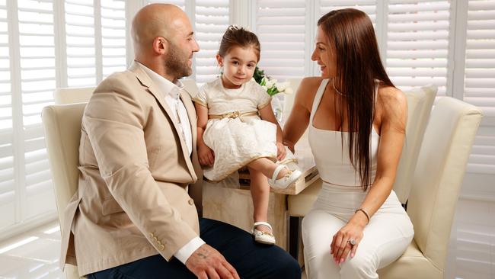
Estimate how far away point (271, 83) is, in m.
3.26
